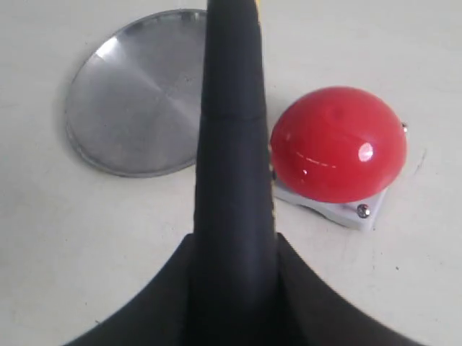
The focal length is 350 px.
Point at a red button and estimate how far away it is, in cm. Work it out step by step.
Location: (339, 140)
Edge pixels: (338, 87), (338, 202)
Size in the image = 202 - 87 = 115 px
Actual size ≈ 7.6 cm
Depth = focal length · actual size / size in the image = 350 · 7.6 / 115 = 23.1 cm
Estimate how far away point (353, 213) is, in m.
0.24
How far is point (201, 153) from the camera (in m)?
0.10
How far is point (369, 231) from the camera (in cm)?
25.7
